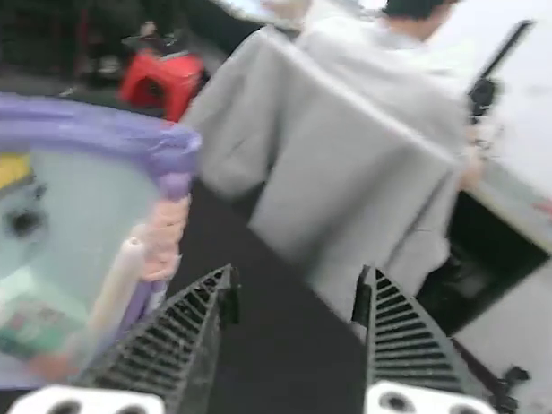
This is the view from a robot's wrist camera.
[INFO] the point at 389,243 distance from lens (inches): 28
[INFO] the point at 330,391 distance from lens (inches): 20
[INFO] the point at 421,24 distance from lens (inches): 37
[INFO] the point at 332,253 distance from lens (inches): 32
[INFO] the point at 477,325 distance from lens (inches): 69
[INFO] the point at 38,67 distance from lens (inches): 67
